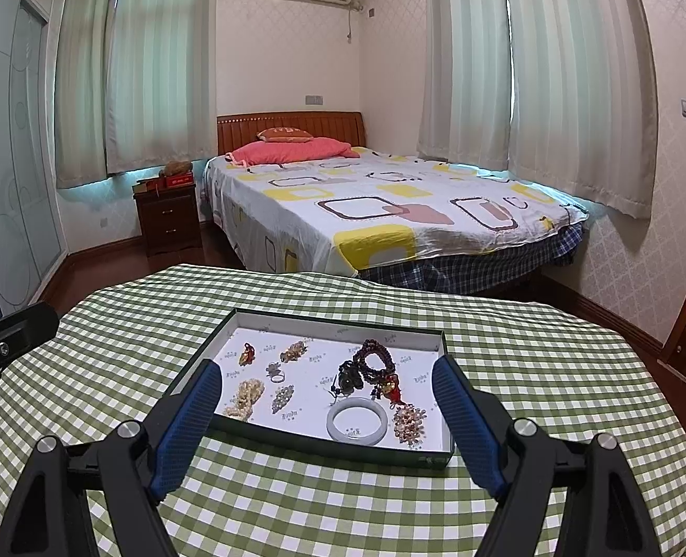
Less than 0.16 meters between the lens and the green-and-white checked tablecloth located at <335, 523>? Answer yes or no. No
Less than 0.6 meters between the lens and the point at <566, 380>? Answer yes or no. Yes
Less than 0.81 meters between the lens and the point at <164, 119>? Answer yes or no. No
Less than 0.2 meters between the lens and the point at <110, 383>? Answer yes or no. No
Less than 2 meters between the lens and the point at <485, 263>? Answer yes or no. Yes
